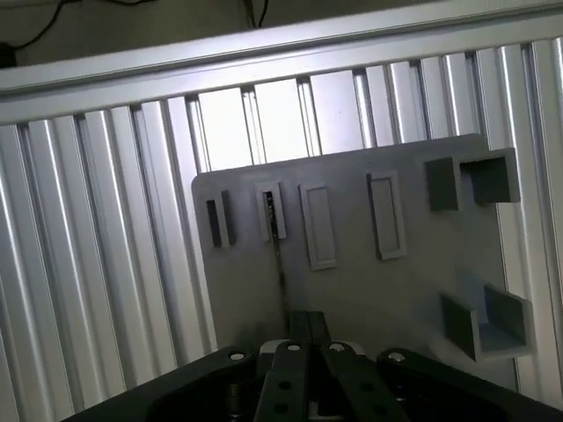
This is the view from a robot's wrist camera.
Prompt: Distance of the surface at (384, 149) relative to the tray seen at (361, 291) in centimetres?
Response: Approximately 9.9 cm.

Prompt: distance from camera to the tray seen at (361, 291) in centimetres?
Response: The tray seen at (361, 291) sits about 24.2 cm away.

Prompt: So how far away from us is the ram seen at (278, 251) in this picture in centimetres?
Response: 24.0 cm or so.

